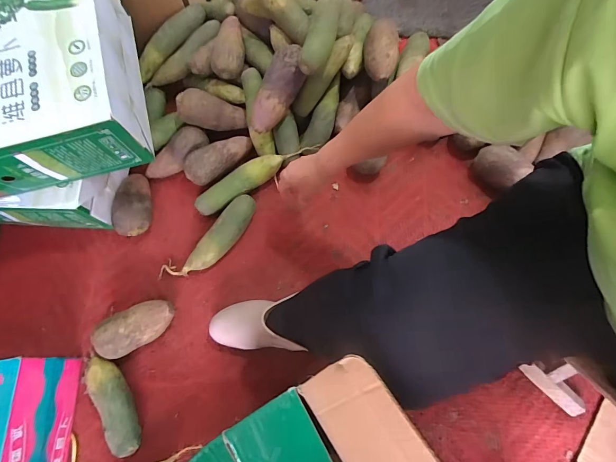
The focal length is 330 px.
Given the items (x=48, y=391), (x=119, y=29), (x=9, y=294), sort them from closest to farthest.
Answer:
(x=48, y=391), (x=119, y=29), (x=9, y=294)

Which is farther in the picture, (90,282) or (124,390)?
(90,282)

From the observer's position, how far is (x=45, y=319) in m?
0.674

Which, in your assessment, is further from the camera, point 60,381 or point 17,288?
point 17,288

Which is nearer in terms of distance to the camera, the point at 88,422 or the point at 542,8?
the point at 542,8

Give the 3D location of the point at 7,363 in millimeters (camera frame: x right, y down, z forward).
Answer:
(-467, 205, 515)

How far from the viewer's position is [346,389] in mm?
224

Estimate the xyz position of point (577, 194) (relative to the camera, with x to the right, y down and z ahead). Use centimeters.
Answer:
(26.6, -3.6, 32.8)

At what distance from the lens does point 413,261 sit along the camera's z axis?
279 mm

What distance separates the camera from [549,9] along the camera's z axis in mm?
202

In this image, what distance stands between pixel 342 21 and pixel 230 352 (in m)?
0.712

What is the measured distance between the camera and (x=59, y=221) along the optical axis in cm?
67.5

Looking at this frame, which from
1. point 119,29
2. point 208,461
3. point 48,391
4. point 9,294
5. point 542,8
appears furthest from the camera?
point 9,294

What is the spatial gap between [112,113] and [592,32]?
55.0 cm

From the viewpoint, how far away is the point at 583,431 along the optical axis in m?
0.552

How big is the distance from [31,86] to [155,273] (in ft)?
1.253

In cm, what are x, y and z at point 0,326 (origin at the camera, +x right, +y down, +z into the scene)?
(-61.9, 19.3, 66.7)

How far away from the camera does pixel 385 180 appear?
752mm

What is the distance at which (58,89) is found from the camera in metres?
0.508

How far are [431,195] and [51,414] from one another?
82.6 cm

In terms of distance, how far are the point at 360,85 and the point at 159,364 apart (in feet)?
2.384

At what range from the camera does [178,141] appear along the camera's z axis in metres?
0.737

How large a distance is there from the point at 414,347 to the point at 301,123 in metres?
0.624
